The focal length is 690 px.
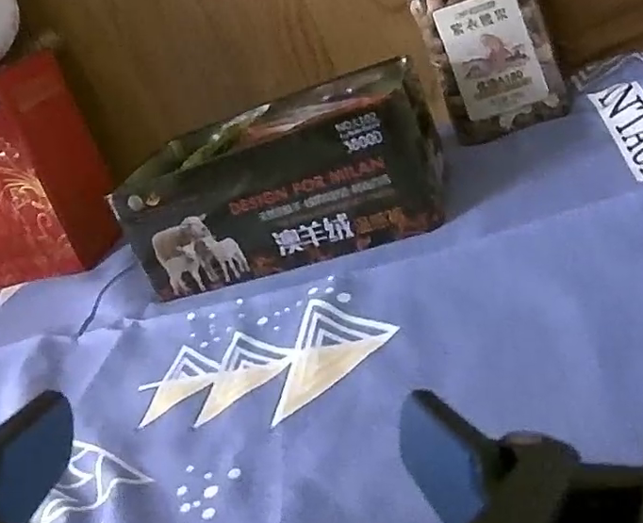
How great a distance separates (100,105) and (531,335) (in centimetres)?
49.6

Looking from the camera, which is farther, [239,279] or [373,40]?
[373,40]

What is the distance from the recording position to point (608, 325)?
0.268m

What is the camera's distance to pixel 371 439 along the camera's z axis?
0.271 meters

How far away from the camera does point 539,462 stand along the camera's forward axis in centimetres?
8.8

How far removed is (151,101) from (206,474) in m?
0.433

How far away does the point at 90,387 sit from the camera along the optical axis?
0.388 meters

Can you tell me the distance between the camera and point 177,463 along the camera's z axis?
11.85 inches

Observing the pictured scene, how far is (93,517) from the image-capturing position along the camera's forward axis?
284 millimetres

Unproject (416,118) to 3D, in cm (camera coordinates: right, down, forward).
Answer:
(5.5, -8.2, 39.6)

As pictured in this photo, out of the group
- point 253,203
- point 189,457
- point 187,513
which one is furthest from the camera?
point 253,203

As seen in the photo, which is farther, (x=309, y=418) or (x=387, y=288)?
(x=387, y=288)

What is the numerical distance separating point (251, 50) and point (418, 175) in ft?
0.900

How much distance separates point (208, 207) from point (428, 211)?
5.16 inches

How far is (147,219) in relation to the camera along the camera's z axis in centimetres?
43.1

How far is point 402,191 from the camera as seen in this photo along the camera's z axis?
0.392 meters

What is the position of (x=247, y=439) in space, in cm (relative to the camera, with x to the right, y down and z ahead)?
(-3.1, 7.8, 29.9)

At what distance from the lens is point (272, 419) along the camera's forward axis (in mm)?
305

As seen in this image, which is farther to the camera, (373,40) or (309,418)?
(373,40)

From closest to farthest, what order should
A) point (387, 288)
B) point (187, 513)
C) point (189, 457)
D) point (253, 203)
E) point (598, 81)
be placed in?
point (187, 513) < point (189, 457) < point (387, 288) < point (253, 203) < point (598, 81)

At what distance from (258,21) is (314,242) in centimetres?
26.0

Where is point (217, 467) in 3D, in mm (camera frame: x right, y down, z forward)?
(-43, 88, 289)

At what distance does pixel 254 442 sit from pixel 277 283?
5.46 inches
